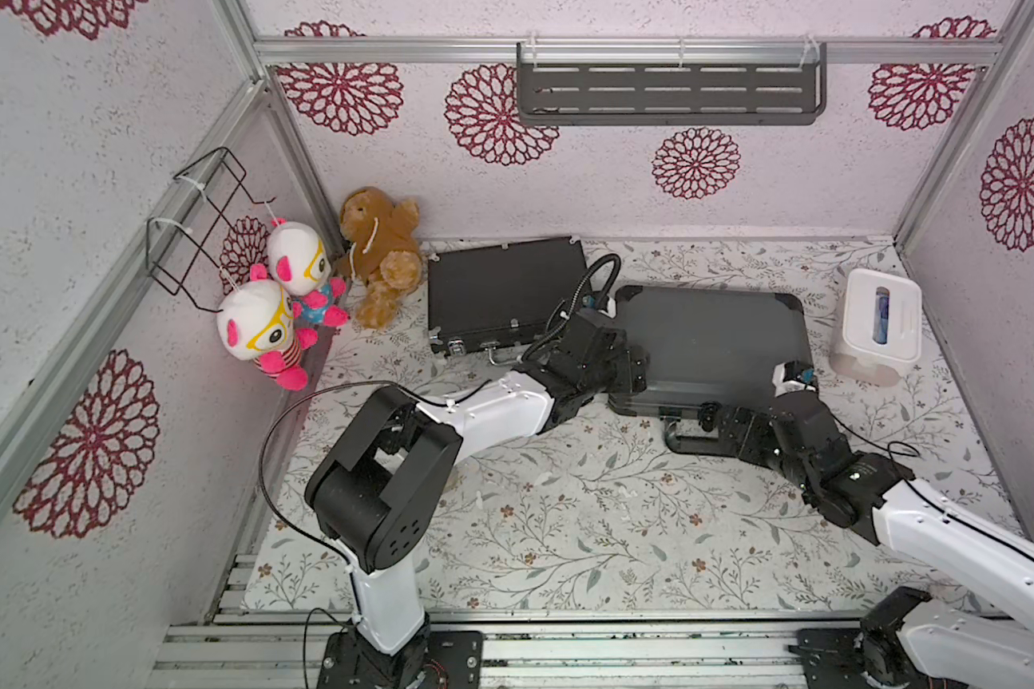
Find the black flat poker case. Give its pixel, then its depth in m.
(489, 296), 1.087 m
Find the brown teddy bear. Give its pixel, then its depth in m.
(384, 247), 1.114 m
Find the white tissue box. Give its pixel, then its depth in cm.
(877, 328), 102.2 cm
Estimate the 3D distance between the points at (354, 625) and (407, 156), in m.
0.789
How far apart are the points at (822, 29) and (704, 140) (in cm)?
26.6
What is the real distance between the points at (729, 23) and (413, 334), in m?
0.759
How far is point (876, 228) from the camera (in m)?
1.264
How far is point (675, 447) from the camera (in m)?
0.938
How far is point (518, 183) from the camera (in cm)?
117.4
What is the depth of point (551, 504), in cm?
88.9
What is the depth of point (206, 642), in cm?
78.2
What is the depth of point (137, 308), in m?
0.690
